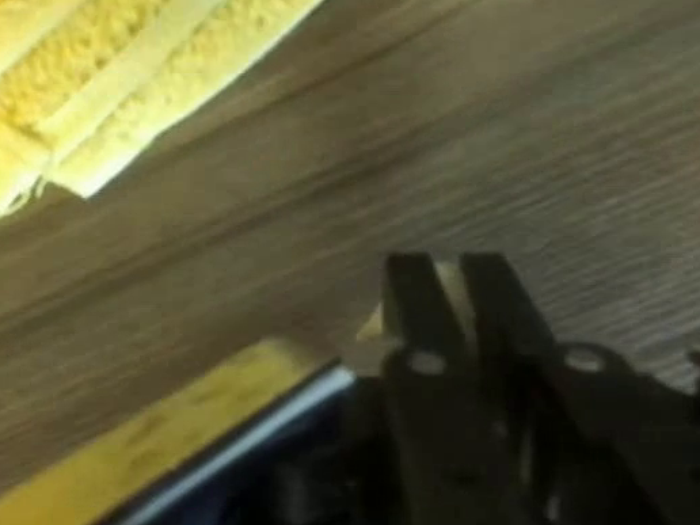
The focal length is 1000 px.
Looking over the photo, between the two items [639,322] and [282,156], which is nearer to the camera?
[282,156]

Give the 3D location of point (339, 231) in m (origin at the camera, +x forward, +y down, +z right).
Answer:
(0.196, -0.006, -0.002)

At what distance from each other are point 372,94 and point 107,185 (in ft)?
0.168

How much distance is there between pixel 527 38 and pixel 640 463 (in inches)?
3.77

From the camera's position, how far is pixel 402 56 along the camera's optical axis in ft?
0.574

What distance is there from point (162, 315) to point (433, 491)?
114 millimetres

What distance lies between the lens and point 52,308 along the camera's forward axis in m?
0.194

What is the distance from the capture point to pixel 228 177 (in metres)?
0.184

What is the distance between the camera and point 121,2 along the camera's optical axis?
0.151 meters

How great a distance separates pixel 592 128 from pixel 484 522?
0.116 metres

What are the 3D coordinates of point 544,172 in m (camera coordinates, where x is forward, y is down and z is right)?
(0.195, -0.018, 0.038)

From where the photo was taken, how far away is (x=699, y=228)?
0.209 metres

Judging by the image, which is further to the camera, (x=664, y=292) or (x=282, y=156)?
(x=664, y=292)

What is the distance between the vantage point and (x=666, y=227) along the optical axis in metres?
0.208

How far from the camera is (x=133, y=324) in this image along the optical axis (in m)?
0.200

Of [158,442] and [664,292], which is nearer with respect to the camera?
[158,442]

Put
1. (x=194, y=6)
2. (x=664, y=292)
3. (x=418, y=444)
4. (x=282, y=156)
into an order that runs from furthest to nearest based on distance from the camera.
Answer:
(x=664, y=292)
(x=282, y=156)
(x=194, y=6)
(x=418, y=444)

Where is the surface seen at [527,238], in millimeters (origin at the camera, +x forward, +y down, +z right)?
(204, -5, 36)

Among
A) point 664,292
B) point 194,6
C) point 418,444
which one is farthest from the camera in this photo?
point 664,292

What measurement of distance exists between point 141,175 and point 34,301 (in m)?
0.036

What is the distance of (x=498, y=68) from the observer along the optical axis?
0.180 meters

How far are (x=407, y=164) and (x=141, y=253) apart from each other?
0.054m

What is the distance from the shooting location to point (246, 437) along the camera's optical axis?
0.111 m
